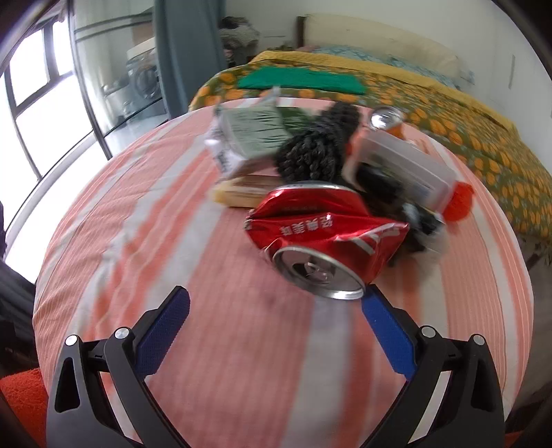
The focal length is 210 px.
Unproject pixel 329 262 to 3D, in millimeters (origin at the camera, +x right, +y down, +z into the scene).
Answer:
(26, 15, 98)

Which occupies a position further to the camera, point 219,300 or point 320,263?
point 219,300

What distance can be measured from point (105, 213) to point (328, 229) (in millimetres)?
249

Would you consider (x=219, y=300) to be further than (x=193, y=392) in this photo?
Yes

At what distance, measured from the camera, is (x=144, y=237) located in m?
0.17

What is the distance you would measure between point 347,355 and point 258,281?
0.08 m

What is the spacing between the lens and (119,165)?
0.874 ft

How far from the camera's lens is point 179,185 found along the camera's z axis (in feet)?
0.70

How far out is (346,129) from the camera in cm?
15.8

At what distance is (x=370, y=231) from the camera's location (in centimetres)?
9.4

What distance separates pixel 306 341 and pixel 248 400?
0.05 metres

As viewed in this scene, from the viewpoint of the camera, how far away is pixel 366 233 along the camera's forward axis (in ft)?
0.31

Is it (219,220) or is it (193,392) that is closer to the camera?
(193,392)

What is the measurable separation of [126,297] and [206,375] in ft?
0.29

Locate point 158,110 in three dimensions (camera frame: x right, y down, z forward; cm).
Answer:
(-119.4, -122.6, 164.8)

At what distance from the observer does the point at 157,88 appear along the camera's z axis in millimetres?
1583

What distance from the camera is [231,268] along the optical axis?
148mm

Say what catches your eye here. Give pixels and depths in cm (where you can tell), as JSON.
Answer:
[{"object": "striped tablecloth", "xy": [221, 345], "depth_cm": 11.2}, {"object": "clear plastic box", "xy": [406, 166]}, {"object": "black foam netting", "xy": [316, 148], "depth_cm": 13.0}]
